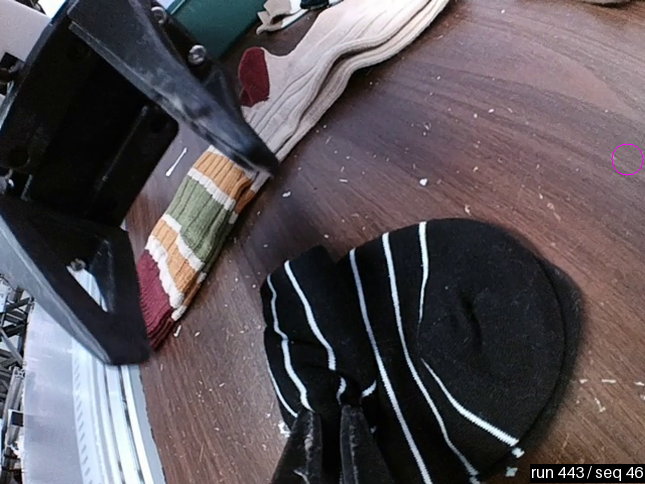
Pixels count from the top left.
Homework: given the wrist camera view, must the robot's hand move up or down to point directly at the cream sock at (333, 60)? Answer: up
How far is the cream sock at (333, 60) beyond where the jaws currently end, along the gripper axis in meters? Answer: 0.129
